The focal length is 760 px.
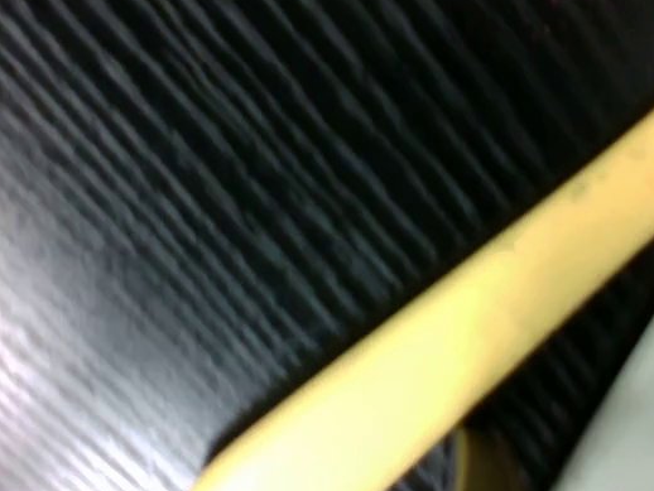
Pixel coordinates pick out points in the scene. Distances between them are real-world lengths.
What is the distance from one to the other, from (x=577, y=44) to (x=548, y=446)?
0.063 m

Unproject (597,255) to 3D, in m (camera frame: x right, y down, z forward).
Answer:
(0.038, 0.001, 0.110)

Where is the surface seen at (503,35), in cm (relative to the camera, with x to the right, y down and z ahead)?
(2.4, -2.9, 10.8)

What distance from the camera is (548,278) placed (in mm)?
111

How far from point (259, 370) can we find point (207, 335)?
1.0 cm

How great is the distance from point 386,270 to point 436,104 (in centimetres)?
2.6

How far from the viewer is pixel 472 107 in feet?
0.364

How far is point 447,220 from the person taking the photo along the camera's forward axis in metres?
0.116

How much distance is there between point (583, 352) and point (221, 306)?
5.7cm

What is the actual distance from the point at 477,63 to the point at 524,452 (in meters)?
0.063

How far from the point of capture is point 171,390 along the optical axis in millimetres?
126

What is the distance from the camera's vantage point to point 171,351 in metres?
0.124

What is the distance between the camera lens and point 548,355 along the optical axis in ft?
0.395

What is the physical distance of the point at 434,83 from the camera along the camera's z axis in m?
0.110

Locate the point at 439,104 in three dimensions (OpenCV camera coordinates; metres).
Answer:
(0.016, -0.020, 0.111)

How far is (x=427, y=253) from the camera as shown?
117 mm

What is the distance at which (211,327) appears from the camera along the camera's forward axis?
0.402ft

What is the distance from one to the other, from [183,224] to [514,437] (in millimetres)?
63
